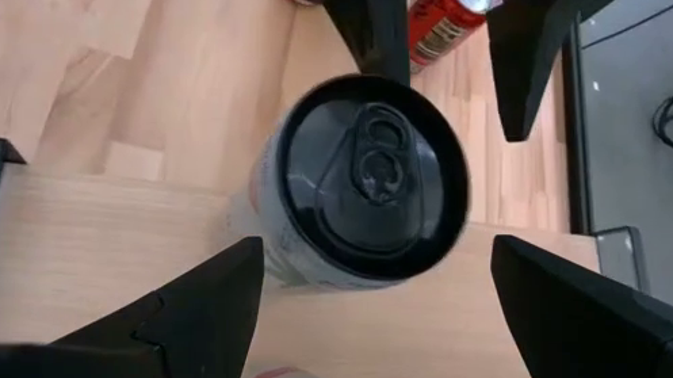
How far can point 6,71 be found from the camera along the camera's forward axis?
35.4cm

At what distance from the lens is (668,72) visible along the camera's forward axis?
2.23m

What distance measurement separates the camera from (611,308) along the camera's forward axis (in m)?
0.07

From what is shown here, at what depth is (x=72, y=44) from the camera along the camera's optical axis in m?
0.38

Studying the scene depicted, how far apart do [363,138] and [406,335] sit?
17.5cm

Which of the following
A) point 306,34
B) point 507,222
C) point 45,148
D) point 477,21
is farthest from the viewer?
point 507,222

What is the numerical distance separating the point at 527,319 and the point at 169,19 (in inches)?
16.76

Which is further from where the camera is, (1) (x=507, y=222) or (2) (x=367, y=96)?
(1) (x=507, y=222)

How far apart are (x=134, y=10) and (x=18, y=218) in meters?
0.27

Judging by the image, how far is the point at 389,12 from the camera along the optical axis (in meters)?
0.16

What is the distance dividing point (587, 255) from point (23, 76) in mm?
477

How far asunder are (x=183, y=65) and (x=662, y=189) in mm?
2262

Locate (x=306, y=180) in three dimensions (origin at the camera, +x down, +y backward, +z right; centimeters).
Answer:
(-0.2, -12.9, -0.9)

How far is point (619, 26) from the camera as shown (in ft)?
7.17

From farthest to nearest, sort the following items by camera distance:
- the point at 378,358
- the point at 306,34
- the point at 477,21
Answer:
the point at 306,34, the point at 477,21, the point at 378,358

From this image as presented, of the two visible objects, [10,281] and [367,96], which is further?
[10,281]

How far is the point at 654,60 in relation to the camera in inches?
87.12

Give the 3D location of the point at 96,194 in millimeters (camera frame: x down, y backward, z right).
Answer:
(3, -227, -124)

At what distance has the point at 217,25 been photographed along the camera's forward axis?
1.420ft

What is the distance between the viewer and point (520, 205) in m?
0.52

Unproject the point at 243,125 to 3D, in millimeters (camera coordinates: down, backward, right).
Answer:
(-61, -417, -88)

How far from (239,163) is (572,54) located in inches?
19.61

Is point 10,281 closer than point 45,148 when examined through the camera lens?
Yes
